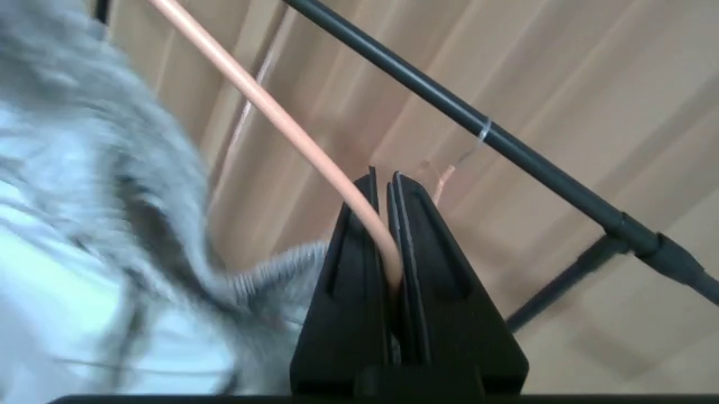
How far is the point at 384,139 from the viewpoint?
0.636m

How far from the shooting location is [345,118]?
633mm

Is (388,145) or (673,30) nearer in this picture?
(673,30)

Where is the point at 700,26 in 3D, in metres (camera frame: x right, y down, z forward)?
(0.393, -0.206, 0.414)

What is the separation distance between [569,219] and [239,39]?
635 millimetres

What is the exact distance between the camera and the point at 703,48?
1.388 ft

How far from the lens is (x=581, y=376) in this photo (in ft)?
2.413

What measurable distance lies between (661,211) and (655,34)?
0.929ft

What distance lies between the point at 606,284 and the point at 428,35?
529 mm

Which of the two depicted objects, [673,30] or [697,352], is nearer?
[673,30]

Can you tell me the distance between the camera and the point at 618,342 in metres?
0.682

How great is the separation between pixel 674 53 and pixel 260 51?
58.4 cm

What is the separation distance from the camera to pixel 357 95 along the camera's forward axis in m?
0.611

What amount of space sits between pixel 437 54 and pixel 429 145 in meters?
0.146

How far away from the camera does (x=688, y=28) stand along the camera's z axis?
0.419 meters

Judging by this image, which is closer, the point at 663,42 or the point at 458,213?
the point at 663,42

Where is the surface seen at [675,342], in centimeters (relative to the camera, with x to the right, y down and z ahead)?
(57.1, 24.8, 64.8)

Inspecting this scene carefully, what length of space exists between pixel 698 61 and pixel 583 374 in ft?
1.966

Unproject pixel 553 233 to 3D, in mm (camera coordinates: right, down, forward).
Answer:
(339, 50, 629)

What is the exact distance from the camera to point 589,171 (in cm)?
57.3

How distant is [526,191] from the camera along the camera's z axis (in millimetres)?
614
